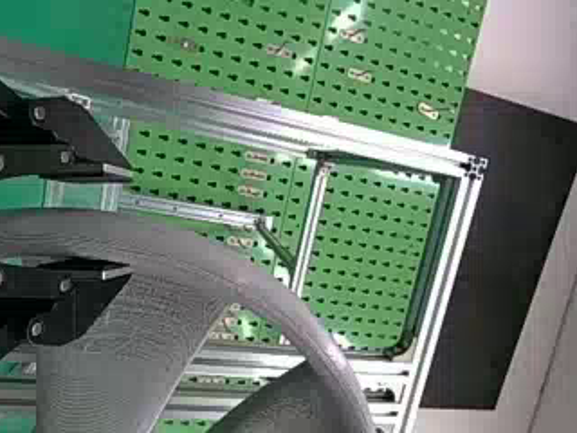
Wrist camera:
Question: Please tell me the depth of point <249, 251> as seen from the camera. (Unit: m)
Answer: 1.158 m

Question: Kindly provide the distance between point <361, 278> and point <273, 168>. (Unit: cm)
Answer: 46.1 cm

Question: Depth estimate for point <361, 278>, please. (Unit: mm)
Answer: 1264 mm

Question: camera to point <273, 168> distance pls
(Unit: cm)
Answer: 113.3 cm

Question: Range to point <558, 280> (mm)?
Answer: 1618 mm

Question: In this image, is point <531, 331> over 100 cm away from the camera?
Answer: yes

